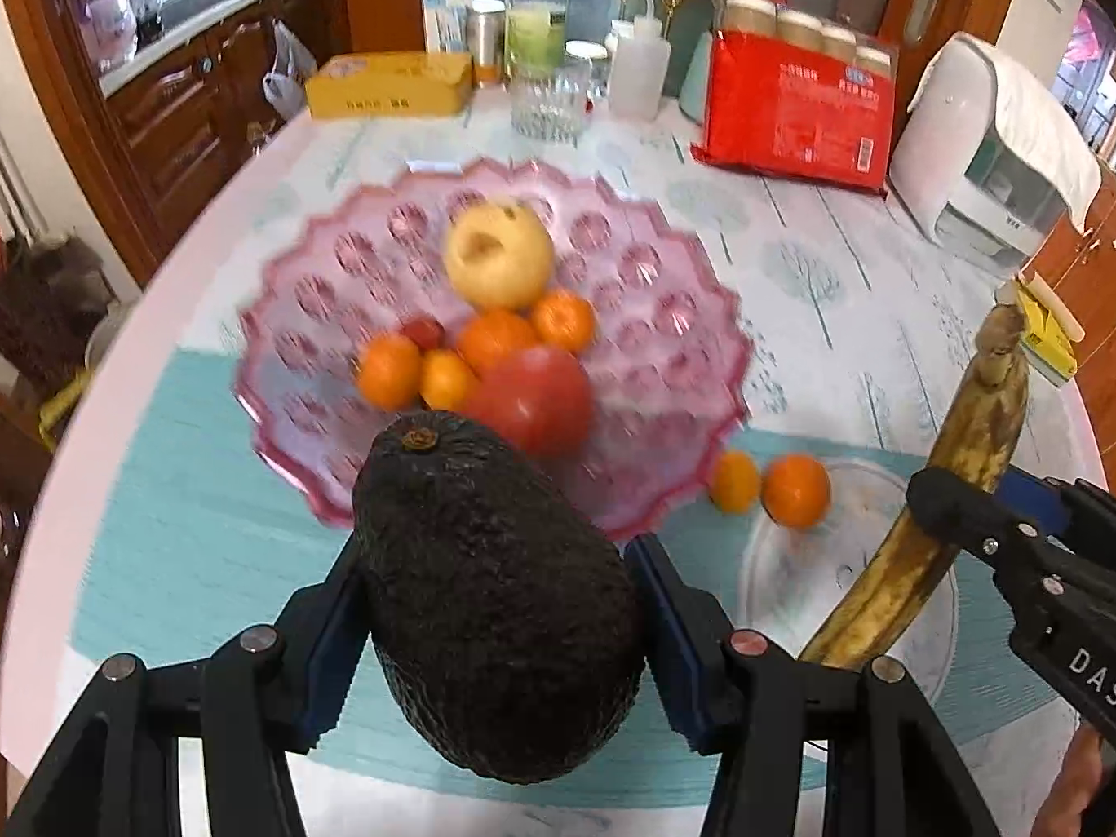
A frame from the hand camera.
Input: What's the distance from my viewpoint to the yellow box at (407, 81)? Report lengths in inches. Just the number.
Output: 17.9
Input: I need the width of the yellow apple at (498, 251). Report lengths in inches. Just the number.
Output: 2.6
Input: Length of the straight line joining the yellow box at (407, 81) and the red package at (787, 111)? Report lengths in inches. Just the number.
Output: 16.1
Input: Which is closer to the camera if you compare the yellow apple at (498, 251) and the red package at (787, 111)?
Output: yellow apple
